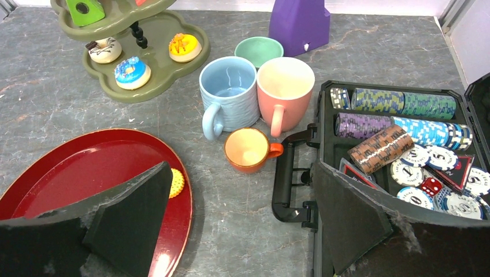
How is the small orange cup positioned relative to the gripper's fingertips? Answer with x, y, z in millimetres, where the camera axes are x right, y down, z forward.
(9, -4, 208)
